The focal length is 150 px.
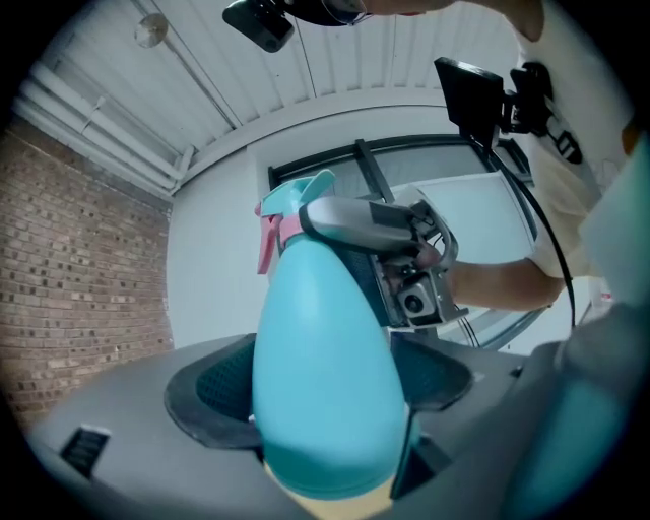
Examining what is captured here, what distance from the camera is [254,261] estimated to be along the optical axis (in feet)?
3.089

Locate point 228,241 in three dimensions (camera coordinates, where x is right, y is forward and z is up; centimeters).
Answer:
(-69.8, 101.3, 13.6)

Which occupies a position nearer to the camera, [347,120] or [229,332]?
[229,332]

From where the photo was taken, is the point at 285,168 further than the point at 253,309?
Yes

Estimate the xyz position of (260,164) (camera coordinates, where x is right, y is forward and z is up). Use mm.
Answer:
(-587, 1235, 891)

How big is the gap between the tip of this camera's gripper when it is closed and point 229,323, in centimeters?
108.2

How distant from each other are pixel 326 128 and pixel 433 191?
1.121m

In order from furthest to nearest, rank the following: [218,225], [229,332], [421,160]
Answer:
1. [421,160]
2. [218,225]
3. [229,332]

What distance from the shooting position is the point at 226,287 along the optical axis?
945mm

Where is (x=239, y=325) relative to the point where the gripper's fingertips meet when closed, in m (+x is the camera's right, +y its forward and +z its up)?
(-0.556, 0.771, -0.373)

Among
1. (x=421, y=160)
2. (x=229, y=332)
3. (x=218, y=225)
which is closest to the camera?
(x=229, y=332)

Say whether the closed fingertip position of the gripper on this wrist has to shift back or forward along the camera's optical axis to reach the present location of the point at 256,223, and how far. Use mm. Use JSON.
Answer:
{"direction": "forward", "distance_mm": 883}

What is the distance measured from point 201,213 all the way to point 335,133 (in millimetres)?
1429

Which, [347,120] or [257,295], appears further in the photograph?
[347,120]

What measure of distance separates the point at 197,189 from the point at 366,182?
170.1 centimetres

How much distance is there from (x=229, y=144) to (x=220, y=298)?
1386 millimetres

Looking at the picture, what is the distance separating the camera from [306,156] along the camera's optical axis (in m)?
1.398

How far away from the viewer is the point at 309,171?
1.506 meters

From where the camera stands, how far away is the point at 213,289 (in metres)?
0.963

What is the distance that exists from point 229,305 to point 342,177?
1516mm

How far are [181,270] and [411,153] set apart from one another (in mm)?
2501

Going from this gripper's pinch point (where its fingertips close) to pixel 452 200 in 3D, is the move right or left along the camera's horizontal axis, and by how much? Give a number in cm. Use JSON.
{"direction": "right", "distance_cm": 116.6}

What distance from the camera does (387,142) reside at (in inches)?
50.96

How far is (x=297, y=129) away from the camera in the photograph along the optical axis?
1116 mm

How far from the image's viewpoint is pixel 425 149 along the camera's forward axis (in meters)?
1.280

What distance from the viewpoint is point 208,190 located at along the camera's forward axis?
3.871 feet

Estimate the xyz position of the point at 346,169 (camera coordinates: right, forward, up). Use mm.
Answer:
(239, 1459, 947)
